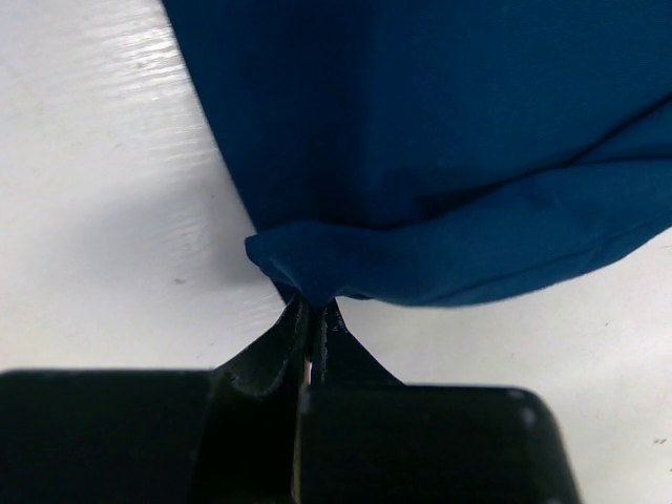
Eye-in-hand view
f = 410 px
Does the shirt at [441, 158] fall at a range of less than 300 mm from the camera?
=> yes
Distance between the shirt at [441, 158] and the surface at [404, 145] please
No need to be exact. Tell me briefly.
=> Roughly 16 mm in a straight line.
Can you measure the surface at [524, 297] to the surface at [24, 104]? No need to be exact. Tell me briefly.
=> My estimate is 215 mm.
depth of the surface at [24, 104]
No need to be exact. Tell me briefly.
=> Close to 131 mm.
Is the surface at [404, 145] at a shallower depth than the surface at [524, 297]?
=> yes
